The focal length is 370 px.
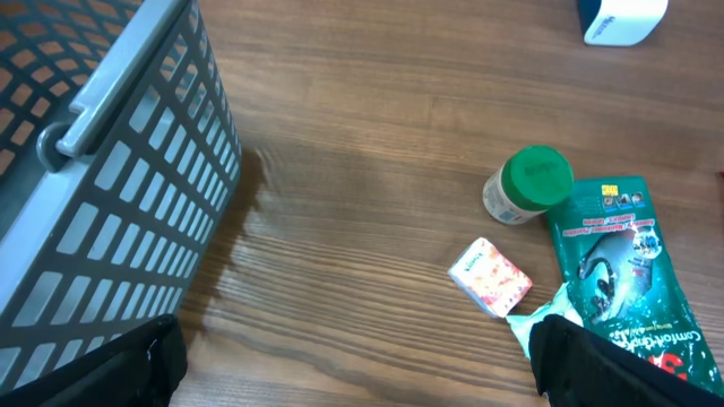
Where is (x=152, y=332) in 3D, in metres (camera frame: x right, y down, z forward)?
(-0.048, 0.029, 0.082)

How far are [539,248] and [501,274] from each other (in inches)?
2.96

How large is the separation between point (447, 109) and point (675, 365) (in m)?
0.385

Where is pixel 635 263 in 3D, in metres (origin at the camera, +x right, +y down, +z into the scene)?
(0.314, 0.069, 0.419)

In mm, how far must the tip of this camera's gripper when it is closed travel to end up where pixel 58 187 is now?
145

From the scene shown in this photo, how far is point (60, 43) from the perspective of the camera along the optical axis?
1.237ft

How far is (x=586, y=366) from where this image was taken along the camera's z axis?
0.253 ft

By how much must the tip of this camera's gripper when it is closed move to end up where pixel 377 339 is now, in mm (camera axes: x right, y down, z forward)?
(16, 114, 303)

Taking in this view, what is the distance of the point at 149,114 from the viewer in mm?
205

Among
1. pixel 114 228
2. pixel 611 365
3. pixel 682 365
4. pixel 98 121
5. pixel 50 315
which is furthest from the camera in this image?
pixel 682 365

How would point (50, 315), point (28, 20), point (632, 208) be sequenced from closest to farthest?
point (50, 315) → point (28, 20) → point (632, 208)

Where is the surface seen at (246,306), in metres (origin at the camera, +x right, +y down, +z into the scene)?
(-0.129, 0.113, 0.403)

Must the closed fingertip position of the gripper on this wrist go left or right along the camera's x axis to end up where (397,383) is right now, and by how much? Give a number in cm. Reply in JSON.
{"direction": "right", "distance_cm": 3.8}

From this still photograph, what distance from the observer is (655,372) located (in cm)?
6.4

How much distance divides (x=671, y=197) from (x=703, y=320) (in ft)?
0.489

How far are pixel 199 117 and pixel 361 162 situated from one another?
0.730 feet

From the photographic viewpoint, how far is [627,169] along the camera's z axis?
1.545 feet

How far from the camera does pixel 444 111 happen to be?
486 millimetres

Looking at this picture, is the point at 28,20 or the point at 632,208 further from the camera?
the point at 632,208

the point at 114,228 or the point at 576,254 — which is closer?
the point at 114,228

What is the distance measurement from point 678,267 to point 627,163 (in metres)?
0.139

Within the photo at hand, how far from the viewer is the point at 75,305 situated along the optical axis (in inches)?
7.91

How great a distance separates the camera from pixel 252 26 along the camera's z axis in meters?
0.517

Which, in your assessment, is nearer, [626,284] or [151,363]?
[151,363]

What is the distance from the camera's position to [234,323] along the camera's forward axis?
398 mm

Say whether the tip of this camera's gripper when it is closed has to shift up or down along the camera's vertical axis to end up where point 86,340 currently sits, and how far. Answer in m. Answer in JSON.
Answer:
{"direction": "down", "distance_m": 0.048}

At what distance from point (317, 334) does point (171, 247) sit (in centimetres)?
18.1
